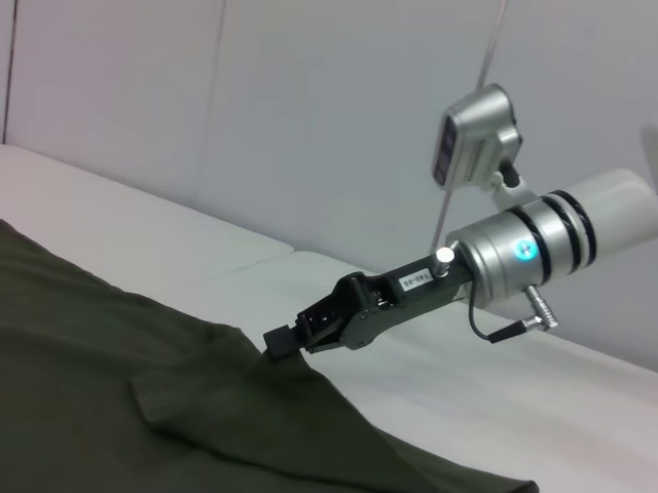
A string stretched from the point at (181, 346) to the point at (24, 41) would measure 800 mm.
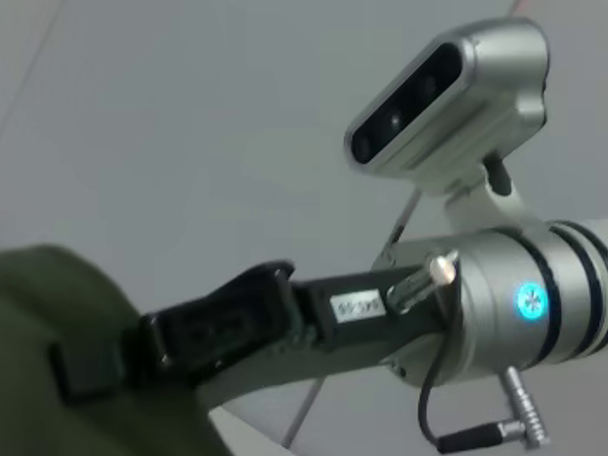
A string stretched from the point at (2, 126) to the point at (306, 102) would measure 306 mm.
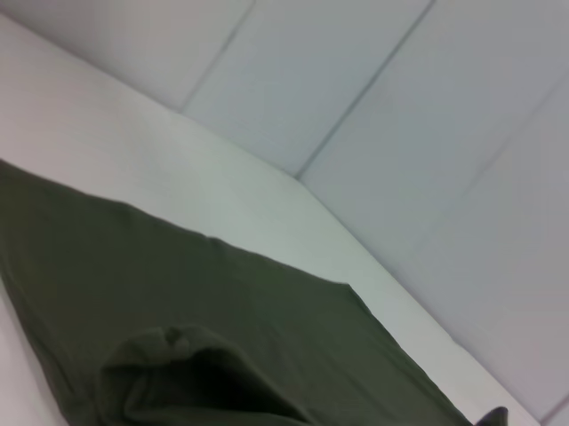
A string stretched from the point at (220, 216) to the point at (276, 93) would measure 590 mm.
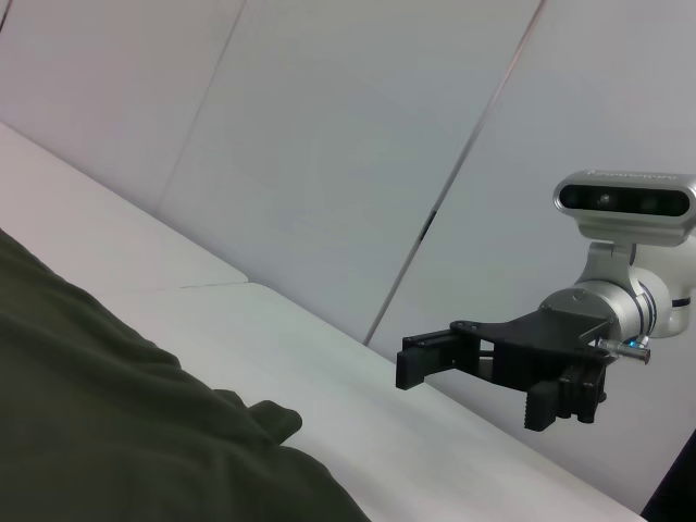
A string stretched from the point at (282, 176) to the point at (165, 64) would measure 260 mm.
